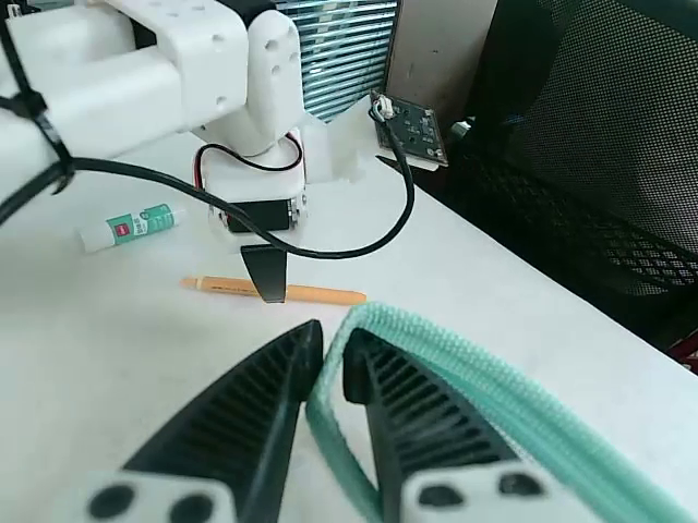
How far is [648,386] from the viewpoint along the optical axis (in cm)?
33.4

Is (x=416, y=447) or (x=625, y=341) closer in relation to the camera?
(x=416, y=447)

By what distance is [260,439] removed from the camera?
92 mm

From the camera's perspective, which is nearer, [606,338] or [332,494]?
[332,494]

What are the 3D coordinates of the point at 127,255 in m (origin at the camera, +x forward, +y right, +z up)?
(0.290, -0.137, 0.004)

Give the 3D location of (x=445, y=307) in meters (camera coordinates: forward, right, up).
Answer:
(0.325, 0.056, -0.030)

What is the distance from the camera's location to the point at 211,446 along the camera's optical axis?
0.294ft

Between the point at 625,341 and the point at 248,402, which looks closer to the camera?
the point at 248,402

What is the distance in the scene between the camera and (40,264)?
0.275 meters

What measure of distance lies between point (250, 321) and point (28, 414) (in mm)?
115

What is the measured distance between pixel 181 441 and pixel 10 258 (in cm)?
24.5

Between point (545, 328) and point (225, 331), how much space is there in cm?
21.1

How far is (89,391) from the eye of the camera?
0.812 ft

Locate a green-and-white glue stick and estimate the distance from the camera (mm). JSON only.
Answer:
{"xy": [131, 227], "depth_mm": 295}

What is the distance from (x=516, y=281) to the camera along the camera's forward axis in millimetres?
352

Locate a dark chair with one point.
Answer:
(590, 154)

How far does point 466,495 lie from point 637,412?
301 mm

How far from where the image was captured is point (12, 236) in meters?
0.278

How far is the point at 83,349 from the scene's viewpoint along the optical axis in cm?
25.7
